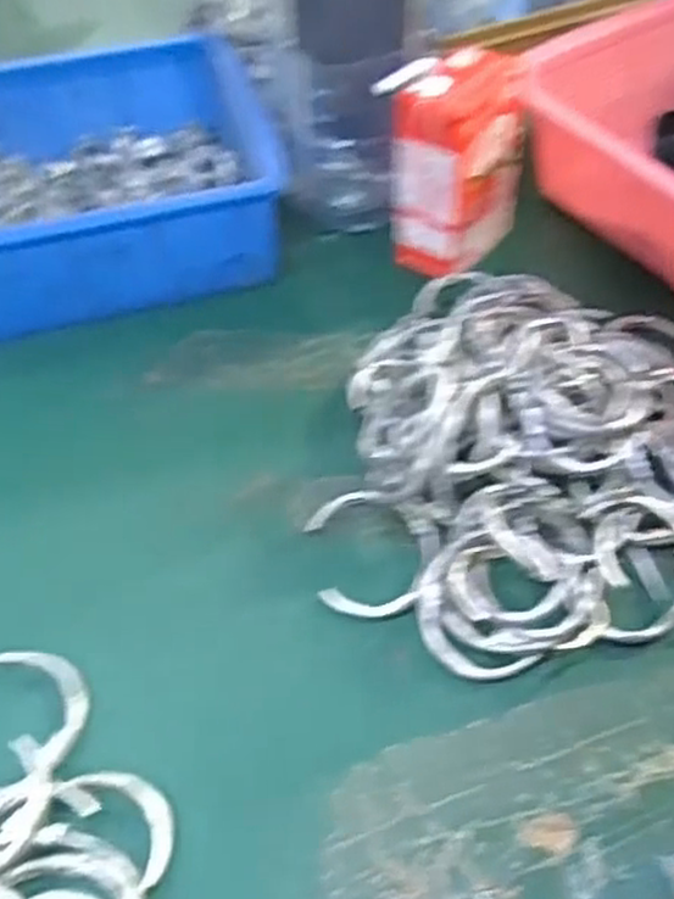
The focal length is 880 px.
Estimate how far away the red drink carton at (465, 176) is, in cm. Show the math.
Opposite edges: (459, 49), (455, 272)
Real size ≈ 12.7 cm
Size in pixels = √((459 - 455)² + (272 - 49)²) = 223 px
Distance = focal length × real size / size in pixels = 880 × 12.7 / 223 = 50.1 cm
